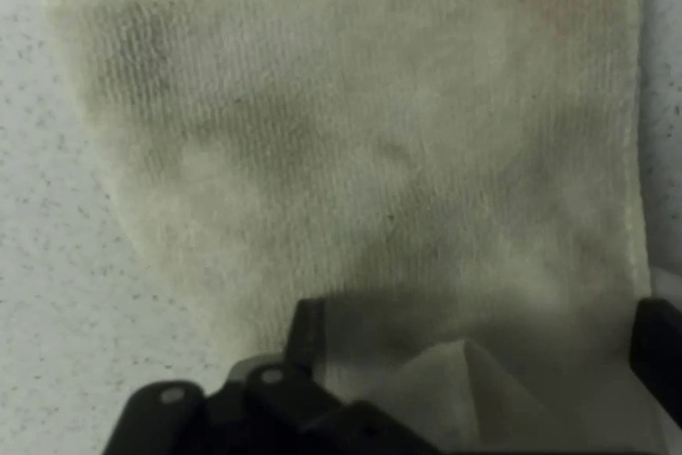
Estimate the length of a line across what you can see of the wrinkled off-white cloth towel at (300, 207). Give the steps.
Actual span ≈ 15.6 cm
Edges: (115, 207), (641, 207)
Span in the image = 641 − 115 = 526 px
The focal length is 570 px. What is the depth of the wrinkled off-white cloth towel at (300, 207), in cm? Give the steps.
Distance = focal length × actual span ÷ span in the image = 570 × 15.6 ÷ 526 = 16.9 cm
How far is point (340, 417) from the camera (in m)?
0.096
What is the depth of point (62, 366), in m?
0.203
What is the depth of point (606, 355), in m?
0.182
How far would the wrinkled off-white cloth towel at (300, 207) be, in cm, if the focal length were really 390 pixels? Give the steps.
Distance = focal length × actual span ÷ span in the image = 390 × 15.6 ÷ 526 = 11.6 cm
